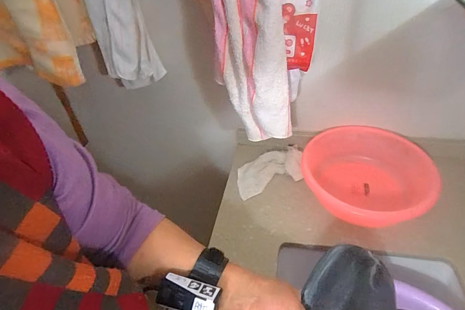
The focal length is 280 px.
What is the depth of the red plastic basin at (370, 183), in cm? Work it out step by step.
Edges: (302, 176), (440, 176)
Real size ≈ 28.5 cm
Size in the image = 440 − 302 = 138 px
Distance from the camera = focal length × real size / size in the image = 280 × 28.5 / 138 = 57.8 cm
